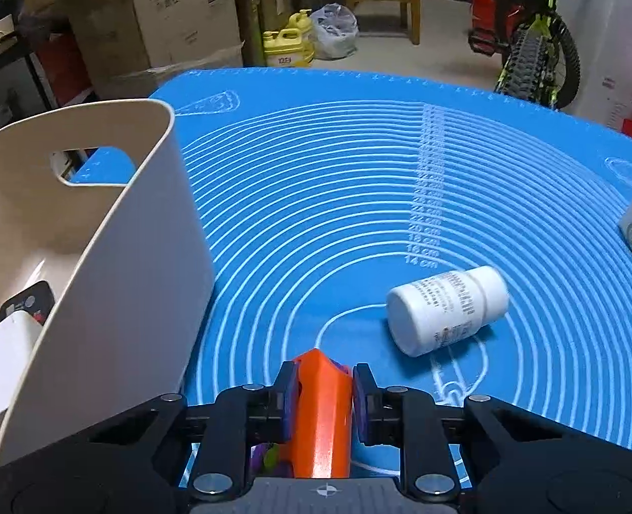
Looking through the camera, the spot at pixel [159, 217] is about 0.14 m away.
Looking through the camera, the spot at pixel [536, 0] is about 0.61 m away.
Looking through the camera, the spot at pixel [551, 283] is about 0.22 m away.
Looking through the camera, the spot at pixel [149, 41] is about 0.69 m away.
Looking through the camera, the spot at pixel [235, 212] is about 0.28 m away.
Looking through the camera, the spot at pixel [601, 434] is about 0.15 m away.
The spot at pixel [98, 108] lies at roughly 0.17 m from the camera.
